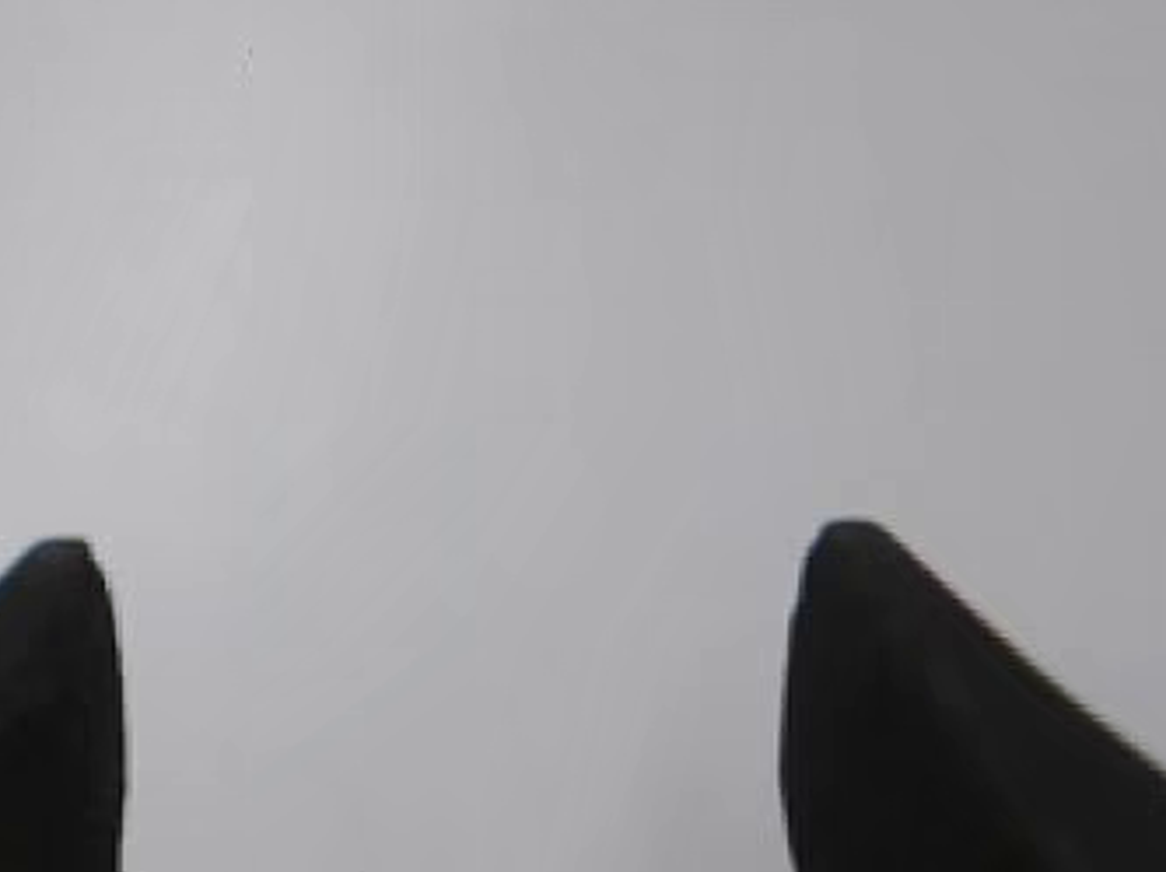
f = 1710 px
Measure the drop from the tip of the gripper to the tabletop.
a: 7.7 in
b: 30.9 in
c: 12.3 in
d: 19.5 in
a
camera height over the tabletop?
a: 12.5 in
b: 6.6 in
a
